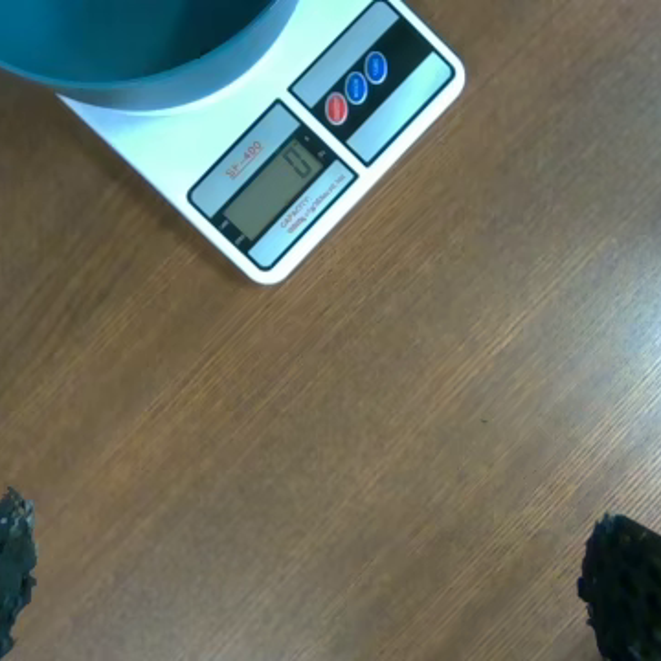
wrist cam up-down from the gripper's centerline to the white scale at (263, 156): 20 millimeters up
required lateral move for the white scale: left
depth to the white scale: 295 millimeters
